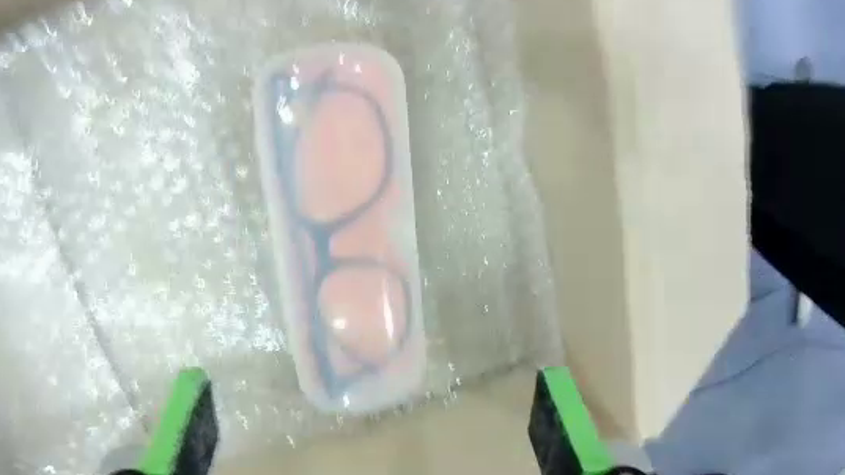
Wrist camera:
Input: With the gripper opened to 10 centimetres, will the pink case fit between the fingers? (Y/N)
Output: Y
Input: the depth at the open cardboard box, in cm?
Output: 18.3
Input: Depth estimate for the bubble wrap, please. [cm]
Output: 22.1
Input: I want to know how far the pink case is from the camera. [cm]
Output: 23.5
Input: Length of the straight line joining the open cardboard box @ column 631, row 165 and the pink case @ column 342, row 246, in cm?
Output: 11.9
